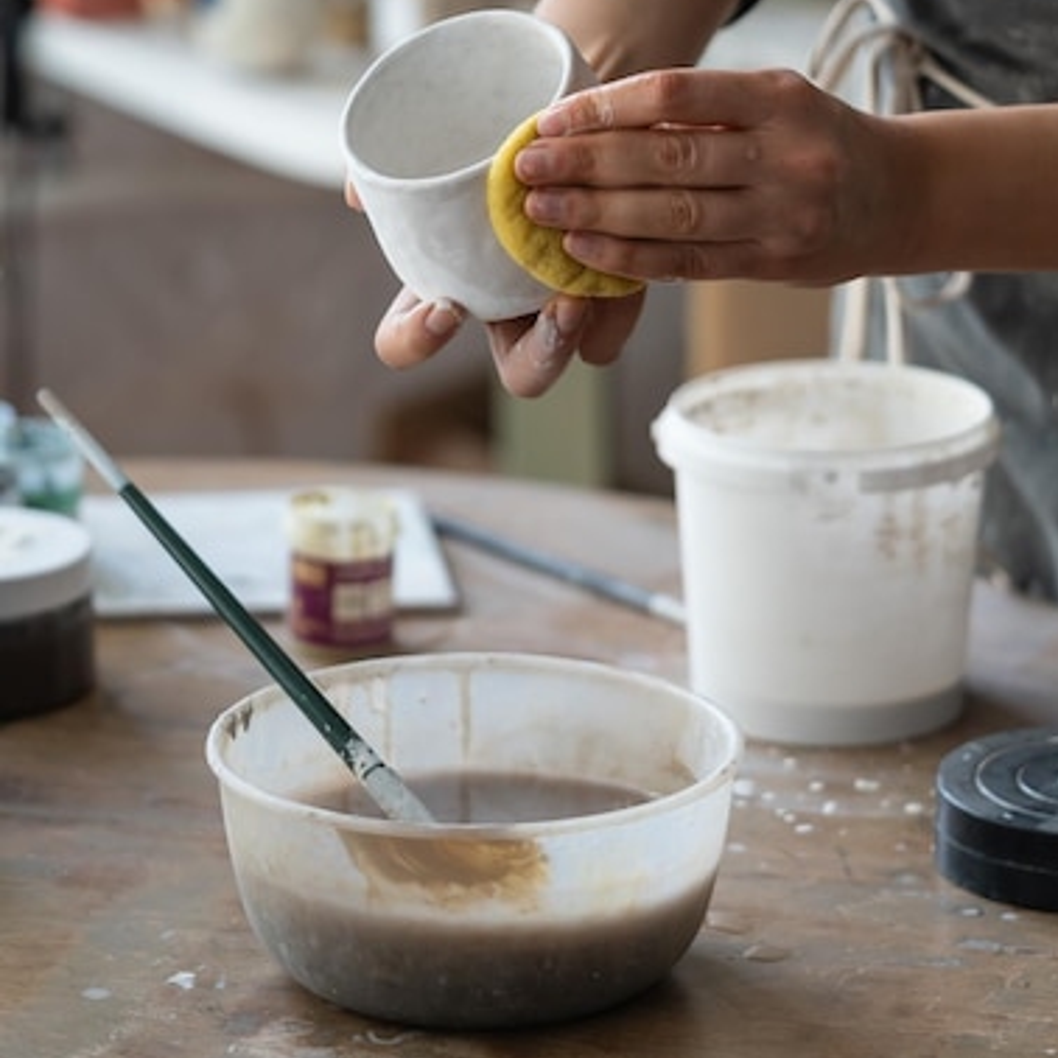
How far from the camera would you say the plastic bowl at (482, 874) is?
Around 138.8 cm.
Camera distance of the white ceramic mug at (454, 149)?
Around 157.8 cm.
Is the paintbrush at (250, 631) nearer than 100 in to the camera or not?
Yes.
